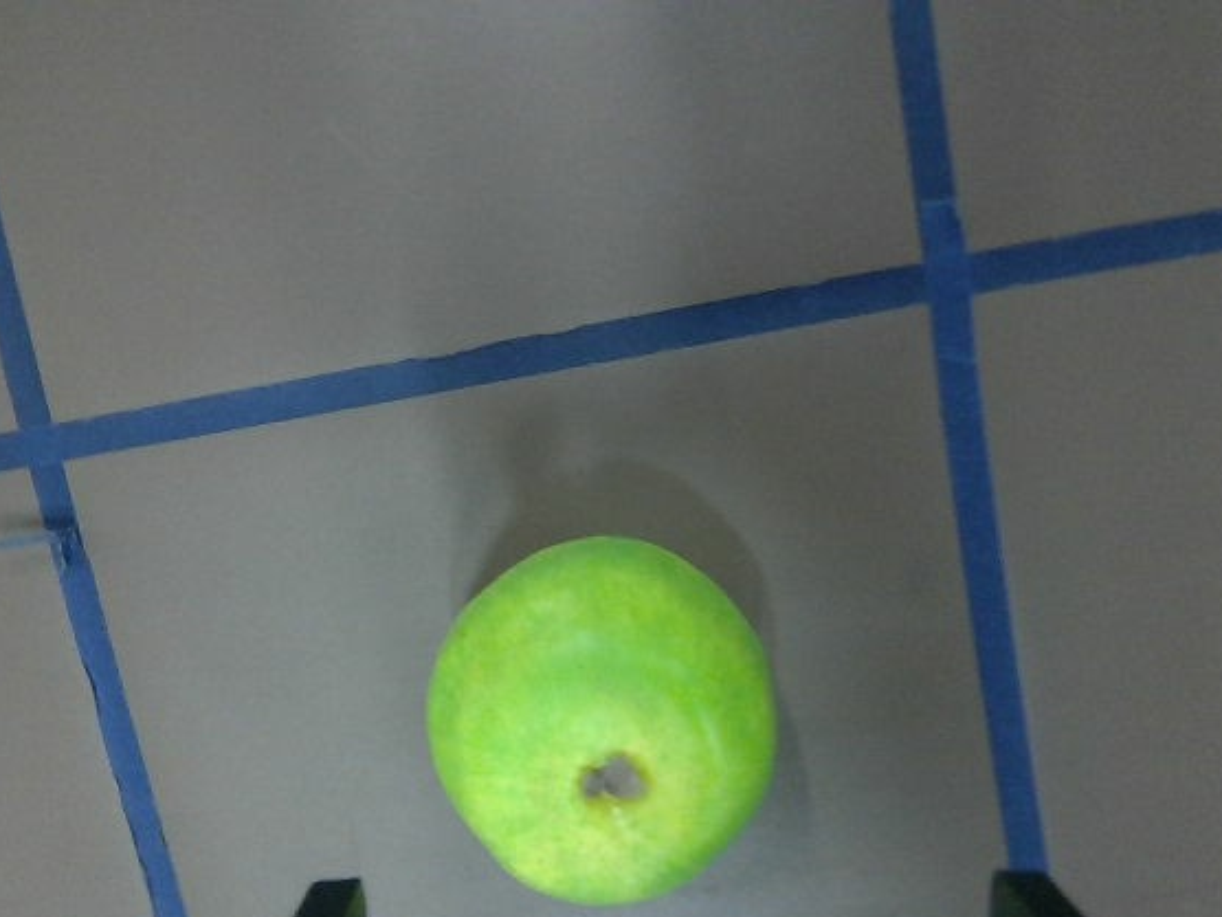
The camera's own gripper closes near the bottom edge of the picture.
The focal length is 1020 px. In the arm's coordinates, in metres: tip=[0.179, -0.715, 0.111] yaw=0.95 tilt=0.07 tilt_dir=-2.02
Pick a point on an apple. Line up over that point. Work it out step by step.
Apple: at (603, 720)
Going straight down, the gripper lands at: (672, 785)
Offset right in the picture ~ -0.013 m
Offset up in the picture ~ 0.014 m
Picture right, in the arm's axes = (cos(yaw), sin(yaw)) = (cos(0.95), sin(0.95)) = (0.582, 0.813)
Picture up, in the arm's axes = (-sin(yaw), cos(yaw)) = (-0.813, 0.582)
Move = offset right * picture right + offset up * picture up = -0.013 * (0.582, 0.813) + 0.014 * (-0.813, 0.582) = (-0.019, -0.002) m
Target = tip + move = (0.179, -0.715) + (-0.019, -0.002) = (0.160, -0.717) m
Distance to move = sqrt((-0.019)**2 + (-0.002)**2) = 0.019 m
Lined up before the move (within 0.02 m)? 0.019 < 0.02, so yes
